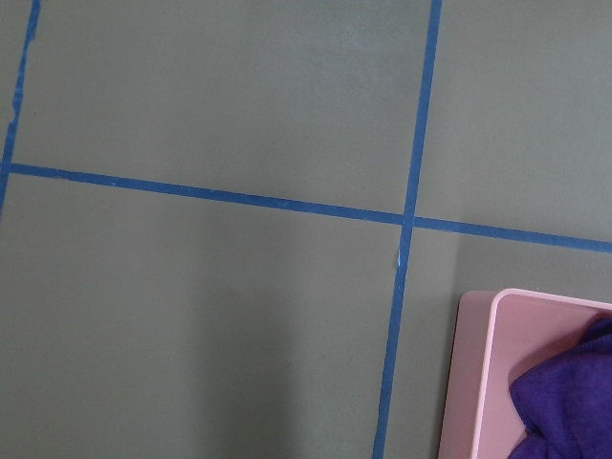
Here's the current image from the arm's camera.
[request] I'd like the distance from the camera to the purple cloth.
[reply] Along the camera's viewing axis, the purple cloth is 37.5cm out.
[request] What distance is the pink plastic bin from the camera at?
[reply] The depth of the pink plastic bin is 41.2cm.
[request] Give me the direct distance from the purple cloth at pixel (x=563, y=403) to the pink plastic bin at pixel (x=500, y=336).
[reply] The direct distance between the purple cloth at pixel (x=563, y=403) and the pink plastic bin at pixel (x=500, y=336) works out to 7.2cm.
